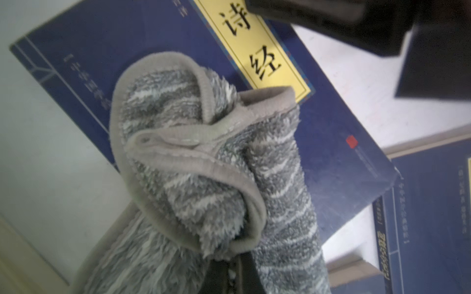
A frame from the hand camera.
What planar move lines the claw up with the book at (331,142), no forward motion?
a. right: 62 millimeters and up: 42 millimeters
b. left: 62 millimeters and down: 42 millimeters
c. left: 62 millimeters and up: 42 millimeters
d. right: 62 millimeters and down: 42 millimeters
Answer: a
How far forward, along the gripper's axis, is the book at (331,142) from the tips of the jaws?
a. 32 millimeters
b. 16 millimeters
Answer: a
